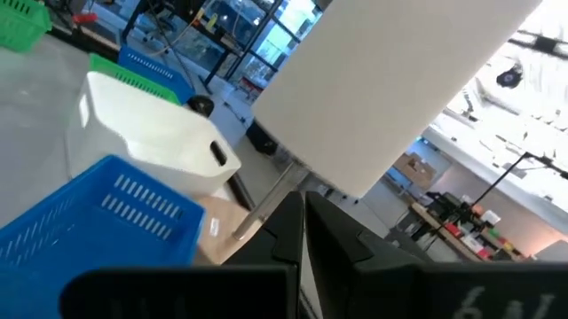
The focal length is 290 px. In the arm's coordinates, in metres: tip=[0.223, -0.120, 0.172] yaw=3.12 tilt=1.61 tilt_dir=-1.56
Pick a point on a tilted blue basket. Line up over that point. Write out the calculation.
Tilted blue basket: at (98, 217)
Going straight down, the gripper lands: below the image
Gap right in the image ≈ -0.093 m
Gap up in the image ≈ 0.147 m
Image right, in the arm's axes = (cos(yaw), sin(yaw)) = (cos(3.12), sin(3.12)) = (-1.000, 0.022)
Image up, in the arm's axes = (-sin(yaw), cos(yaw)) = (-0.022, -1.000)
Move = gap right * image right + gap up * image up = -0.093 * (-1.000, 0.022) + 0.147 * (-0.022, -1.000) = (0.090, -0.149) m
Target = tip + move = (0.223, -0.120) + (0.090, -0.149) = (0.313, -0.269) m
Distance to move = sqrt(0.090^2 + (-0.149)^2) = 0.174 m
Lined up to begin with (within 0.02 m)? 0.174 >= 0.02, so no
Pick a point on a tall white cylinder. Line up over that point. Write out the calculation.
Tall white cylinder: at (390, 89)
Going straight down, the gripper lands: below the image
Gap right in the image ≈ 0.042 m
Gap up in the image ≈ 0.148 m
Image right, in the arm's axes = (cos(yaw), sin(yaw)) = (cos(3.12), sin(3.12)) = (-1.000, 0.022)
Image up, in the arm's axes = (-sin(yaw), cos(yaw)) = (-0.022, -1.000)
Move = gap right * image right + gap up * image up = 0.042 * (-1.000, 0.022) + 0.148 * (-0.022, -1.000) = (-0.045, -0.147) m
Target = tip + move = (0.223, -0.120) + (-0.045, -0.147) = (0.178, -0.267) m
Distance to move = sqrt((-0.045)^2 + (-0.147)^2) = 0.154 m
Lined up to begin with (within 0.02 m)? 0.154 >= 0.02, so no
